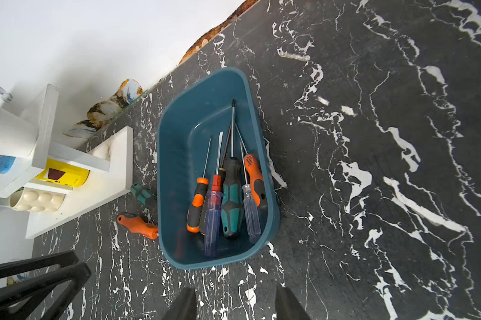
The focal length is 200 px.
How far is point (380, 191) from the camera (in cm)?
22.0
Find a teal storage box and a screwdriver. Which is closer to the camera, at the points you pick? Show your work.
Teal storage box: at (195, 116), depth: about 35.5 cm
Screwdriver: at (195, 208), depth: about 30.5 cm
Comparison: 30.5 < 35.5
Closer: screwdriver
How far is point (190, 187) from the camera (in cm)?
34.9
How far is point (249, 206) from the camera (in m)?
0.259
